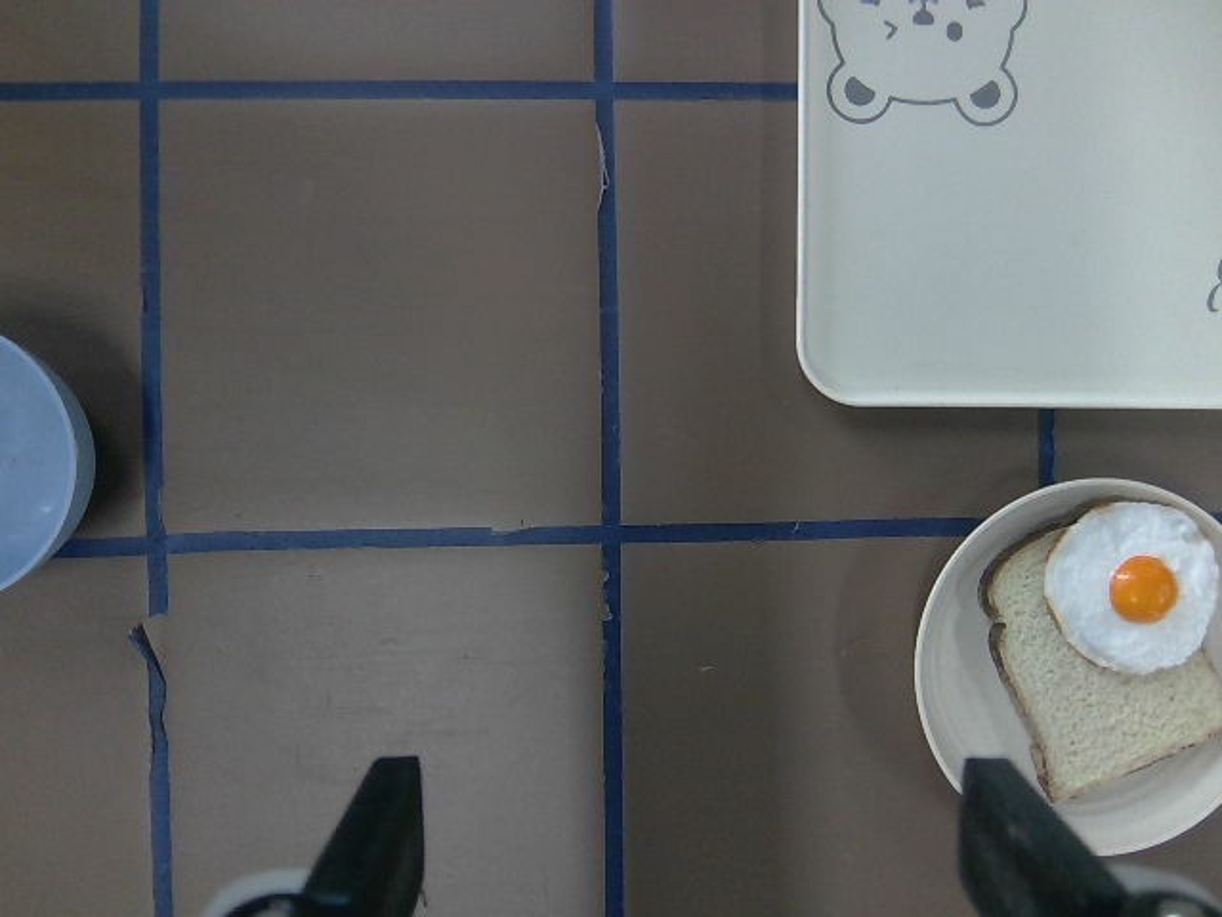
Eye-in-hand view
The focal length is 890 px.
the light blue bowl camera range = 449 mm
